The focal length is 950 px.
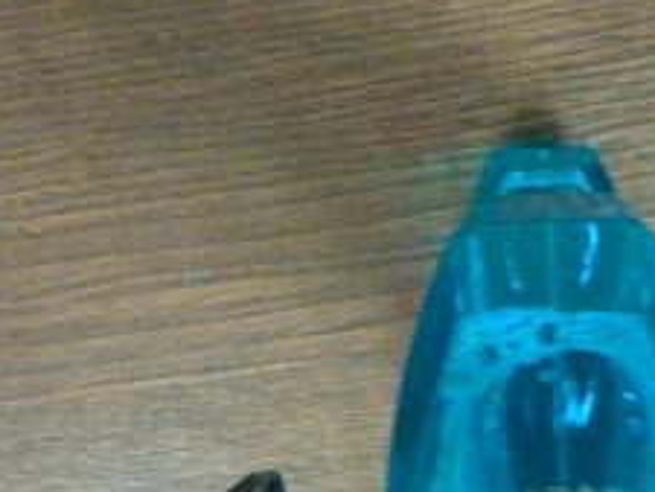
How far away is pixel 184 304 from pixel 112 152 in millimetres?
40

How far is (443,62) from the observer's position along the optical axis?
223 mm

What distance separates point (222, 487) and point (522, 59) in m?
0.129

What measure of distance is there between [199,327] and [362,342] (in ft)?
0.131

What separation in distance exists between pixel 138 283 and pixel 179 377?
25 millimetres

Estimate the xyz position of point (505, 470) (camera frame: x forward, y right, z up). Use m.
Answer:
(0.091, 0.017, -0.022)

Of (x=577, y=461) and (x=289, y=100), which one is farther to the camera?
(x=289, y=100)

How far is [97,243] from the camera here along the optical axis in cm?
24.8

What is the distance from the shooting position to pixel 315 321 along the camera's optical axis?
239mm

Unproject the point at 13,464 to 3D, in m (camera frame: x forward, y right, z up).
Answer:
(0.262, -0.075, -0.053)

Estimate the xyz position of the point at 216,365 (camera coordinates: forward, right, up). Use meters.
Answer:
(0.246, -0.025, -0.029)

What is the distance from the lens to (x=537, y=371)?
0.315ft

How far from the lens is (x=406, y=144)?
0.228 metres

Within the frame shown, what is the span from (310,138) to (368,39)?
0.027 meters

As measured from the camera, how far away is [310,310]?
0.239 meters

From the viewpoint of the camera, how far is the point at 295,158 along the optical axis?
0.234 m

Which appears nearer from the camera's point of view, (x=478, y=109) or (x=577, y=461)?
(x=577, y=461)

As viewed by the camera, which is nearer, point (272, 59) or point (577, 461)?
point (577, 461)

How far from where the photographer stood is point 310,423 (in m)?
0.244

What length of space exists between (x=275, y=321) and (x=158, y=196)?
0.134 feet

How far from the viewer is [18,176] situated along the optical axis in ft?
0.816
